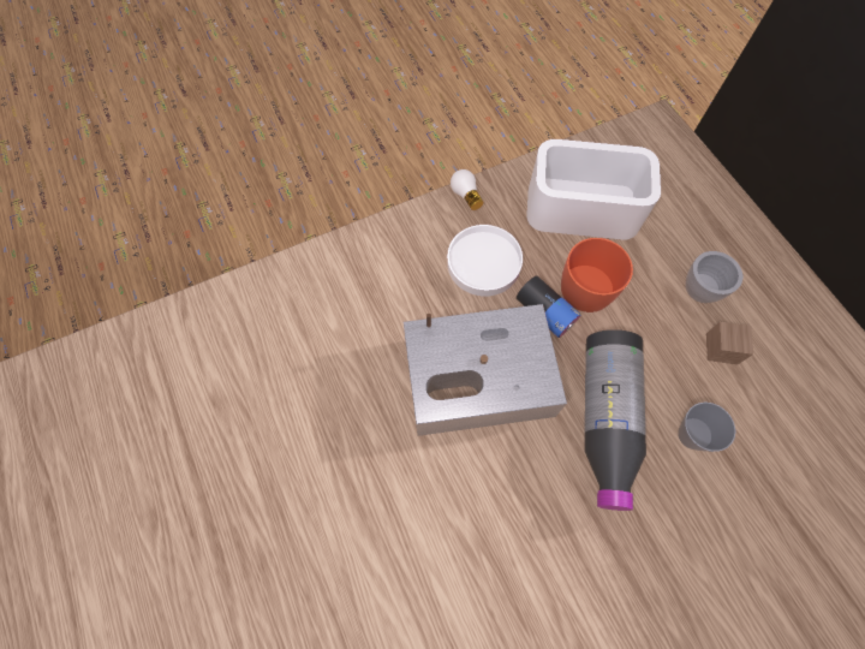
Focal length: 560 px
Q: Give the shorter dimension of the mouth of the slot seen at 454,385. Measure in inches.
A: 1
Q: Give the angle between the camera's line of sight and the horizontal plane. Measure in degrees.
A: 67
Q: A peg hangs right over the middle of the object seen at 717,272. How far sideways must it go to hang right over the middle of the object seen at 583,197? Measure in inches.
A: 6
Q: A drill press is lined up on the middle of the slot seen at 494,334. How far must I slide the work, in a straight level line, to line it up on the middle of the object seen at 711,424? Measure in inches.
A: 8
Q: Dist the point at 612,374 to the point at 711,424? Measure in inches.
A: 5
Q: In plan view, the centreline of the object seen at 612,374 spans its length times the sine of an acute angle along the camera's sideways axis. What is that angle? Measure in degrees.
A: 7
